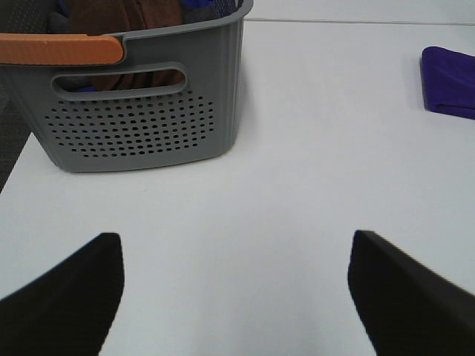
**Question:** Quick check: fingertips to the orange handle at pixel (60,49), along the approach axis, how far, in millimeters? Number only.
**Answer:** 212

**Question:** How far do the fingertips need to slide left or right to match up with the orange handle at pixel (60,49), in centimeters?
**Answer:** left by 13.9

